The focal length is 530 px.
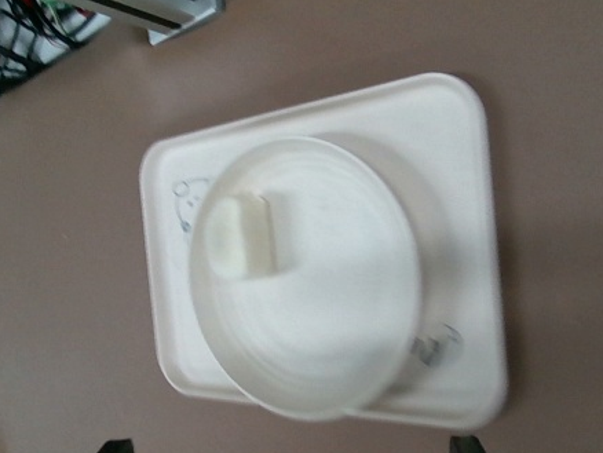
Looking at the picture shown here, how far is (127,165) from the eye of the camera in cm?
50.8

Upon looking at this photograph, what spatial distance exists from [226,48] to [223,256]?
167mm

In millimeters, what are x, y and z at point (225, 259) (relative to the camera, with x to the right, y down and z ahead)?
(-57, 25, 401)

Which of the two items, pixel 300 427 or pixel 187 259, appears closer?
pixel 300 427

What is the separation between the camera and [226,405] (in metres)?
0.45

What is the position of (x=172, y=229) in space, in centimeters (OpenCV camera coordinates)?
(-11.3, 0.3, 47.5)

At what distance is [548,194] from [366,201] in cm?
11.5

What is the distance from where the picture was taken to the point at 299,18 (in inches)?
15.48

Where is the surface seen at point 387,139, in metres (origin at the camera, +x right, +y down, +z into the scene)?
(0.056, -0.056, 0.350)

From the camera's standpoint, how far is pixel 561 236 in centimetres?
29.4

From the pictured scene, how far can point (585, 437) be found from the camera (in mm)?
289

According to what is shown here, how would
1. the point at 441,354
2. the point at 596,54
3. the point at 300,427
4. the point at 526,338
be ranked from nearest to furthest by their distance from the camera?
the point at 596,54
the point at 526,338
the point at 441,354
the point at 300,427

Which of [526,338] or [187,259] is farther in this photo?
[187,259]

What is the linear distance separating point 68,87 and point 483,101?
0.42m

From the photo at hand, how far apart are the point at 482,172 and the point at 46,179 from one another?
18.35 inches

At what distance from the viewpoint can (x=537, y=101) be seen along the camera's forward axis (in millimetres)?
300

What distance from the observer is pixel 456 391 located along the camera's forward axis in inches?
12.86

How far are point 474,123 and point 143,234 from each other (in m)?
0.32

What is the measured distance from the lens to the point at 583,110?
11.27 inches

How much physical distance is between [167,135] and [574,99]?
1.073ft

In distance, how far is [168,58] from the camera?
0.47m

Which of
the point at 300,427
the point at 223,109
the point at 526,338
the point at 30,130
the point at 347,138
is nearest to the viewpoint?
the point at 526,338

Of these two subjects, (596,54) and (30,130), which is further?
(30,130)
